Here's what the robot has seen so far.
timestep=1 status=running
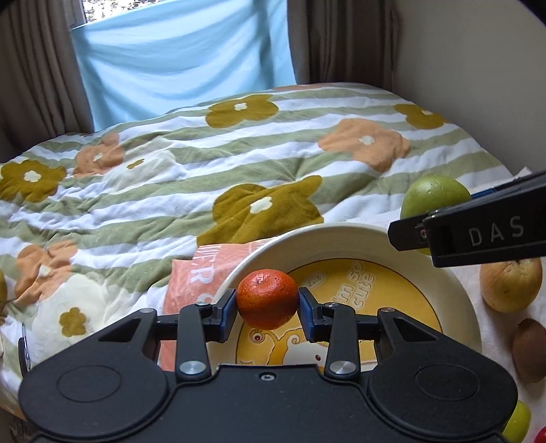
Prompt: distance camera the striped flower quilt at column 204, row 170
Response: 67.5 centimetres

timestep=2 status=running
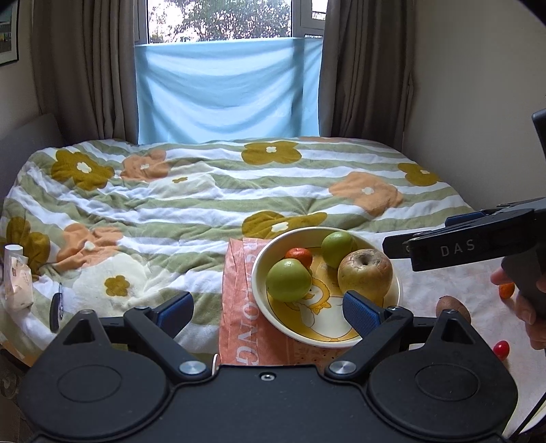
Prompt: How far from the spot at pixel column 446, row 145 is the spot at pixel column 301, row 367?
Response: 146.8 centimetres

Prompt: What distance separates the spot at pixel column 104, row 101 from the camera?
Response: 106.0 centimetres

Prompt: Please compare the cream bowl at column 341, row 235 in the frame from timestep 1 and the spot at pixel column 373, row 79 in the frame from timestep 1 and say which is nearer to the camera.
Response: the cream bowl at column 341, row 235 in the frame from timestep 1

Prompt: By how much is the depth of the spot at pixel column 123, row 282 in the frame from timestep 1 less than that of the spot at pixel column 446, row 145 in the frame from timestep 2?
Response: 58.3 centimetres

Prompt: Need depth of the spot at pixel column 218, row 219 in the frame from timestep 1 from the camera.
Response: 56.1 centimetres

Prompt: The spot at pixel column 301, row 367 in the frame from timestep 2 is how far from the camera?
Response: 6.4 centimetres

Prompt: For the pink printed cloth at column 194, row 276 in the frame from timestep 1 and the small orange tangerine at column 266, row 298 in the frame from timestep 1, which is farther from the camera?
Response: the pink printed cloth

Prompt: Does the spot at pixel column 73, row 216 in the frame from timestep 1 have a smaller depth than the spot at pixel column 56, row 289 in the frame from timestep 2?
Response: nope

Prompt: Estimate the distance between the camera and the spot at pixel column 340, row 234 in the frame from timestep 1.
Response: 21.0 centimetres

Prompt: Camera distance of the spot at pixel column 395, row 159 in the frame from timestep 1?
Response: 64.8 centimetres

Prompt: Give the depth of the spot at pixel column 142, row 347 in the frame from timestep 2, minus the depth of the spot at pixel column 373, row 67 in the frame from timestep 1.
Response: -104.0 centimetres

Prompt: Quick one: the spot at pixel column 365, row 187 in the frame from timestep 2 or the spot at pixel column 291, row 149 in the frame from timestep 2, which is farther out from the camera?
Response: the spot at pixel column 291, row 149 in the frame from timestep 2

